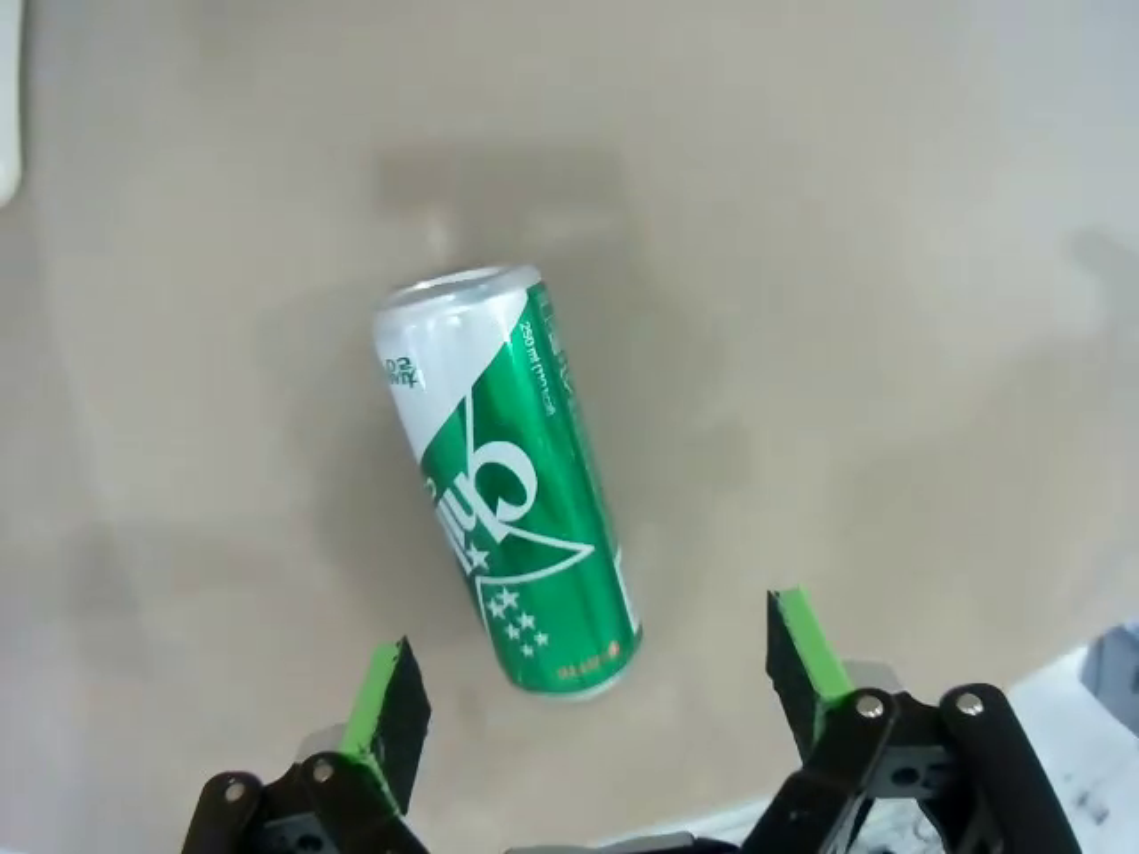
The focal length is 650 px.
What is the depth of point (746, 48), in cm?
19.8
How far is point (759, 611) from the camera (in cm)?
26.7
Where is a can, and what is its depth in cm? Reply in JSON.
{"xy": [468, 347], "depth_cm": 16.6}
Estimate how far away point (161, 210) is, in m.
0.178
